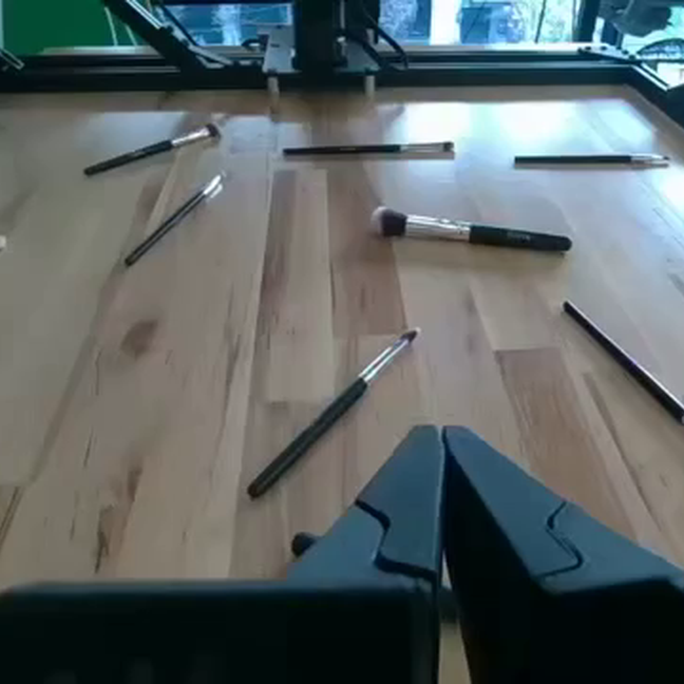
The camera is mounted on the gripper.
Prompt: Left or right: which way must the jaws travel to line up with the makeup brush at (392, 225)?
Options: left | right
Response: left

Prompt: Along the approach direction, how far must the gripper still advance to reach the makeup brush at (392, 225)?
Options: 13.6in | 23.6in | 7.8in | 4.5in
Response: 13.6in

